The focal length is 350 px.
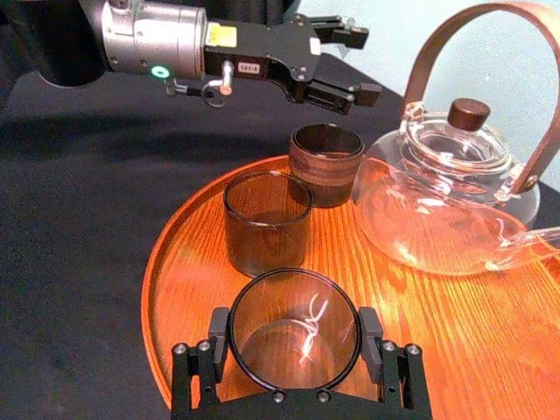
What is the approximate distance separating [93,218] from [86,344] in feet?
0.447

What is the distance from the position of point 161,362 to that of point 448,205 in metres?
0.222

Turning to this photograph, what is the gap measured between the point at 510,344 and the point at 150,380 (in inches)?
9.46

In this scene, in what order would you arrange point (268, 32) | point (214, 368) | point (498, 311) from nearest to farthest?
point (214, 368) < point (498, 311) < point (268, 32)

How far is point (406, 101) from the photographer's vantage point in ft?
0.992

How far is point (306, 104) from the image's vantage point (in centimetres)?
54.0

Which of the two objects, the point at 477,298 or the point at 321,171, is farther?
the point at 321,171

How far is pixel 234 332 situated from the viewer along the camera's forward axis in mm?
174

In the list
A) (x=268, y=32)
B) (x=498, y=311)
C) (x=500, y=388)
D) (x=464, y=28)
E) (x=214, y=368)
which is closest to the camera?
(x=214, y=368)

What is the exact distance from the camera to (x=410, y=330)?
242 millimetres

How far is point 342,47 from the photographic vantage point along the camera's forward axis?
740 mm

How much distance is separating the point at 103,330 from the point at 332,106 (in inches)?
9.79

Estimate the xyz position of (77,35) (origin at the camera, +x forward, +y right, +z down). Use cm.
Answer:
(27.4, -16.4, -14.5)

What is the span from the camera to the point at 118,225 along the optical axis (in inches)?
12.52

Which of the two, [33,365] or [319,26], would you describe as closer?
[33,365]

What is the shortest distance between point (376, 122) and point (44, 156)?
441 mm

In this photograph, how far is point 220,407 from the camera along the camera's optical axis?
4.93 inches

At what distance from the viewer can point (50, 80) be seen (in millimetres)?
298

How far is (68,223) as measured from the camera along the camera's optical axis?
1.040 feet

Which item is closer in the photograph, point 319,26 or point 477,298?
point 477,298

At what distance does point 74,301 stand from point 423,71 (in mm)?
330

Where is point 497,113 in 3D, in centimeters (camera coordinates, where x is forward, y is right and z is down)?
(44.6, 28.1, -13.3)

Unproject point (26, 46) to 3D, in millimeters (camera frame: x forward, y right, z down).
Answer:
(281, -210, -138)
